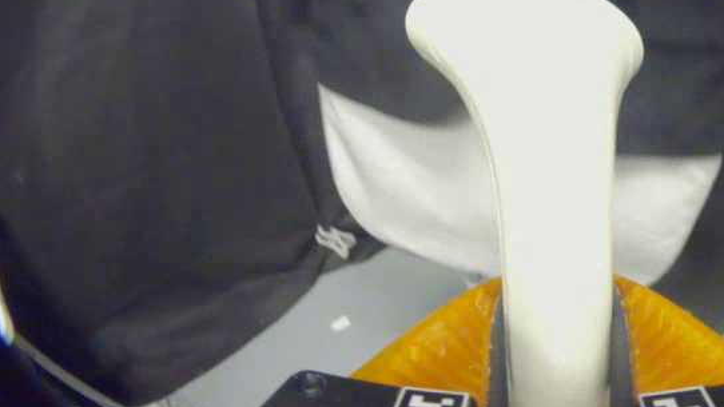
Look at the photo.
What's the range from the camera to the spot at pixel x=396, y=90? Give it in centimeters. 31.6 centimeters
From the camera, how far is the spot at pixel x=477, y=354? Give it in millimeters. 104 millimeters
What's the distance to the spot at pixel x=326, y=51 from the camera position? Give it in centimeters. 34.2 centimeters
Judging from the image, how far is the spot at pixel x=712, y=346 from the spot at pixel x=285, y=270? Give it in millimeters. 1539 millimeters
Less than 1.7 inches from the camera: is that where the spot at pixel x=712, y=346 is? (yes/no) No
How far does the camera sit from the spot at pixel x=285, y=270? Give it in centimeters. 155.5 centimeters
